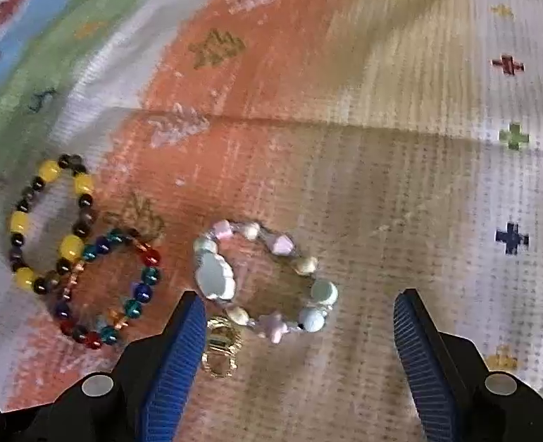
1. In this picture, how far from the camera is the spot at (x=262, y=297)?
7.6 inches
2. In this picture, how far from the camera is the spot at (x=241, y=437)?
6.5 inches
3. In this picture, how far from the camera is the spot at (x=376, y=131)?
8.6 inches
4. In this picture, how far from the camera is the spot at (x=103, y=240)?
8.7 inches
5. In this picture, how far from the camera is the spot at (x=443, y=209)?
7.4 inches
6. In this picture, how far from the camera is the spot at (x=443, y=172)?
7.8 inches
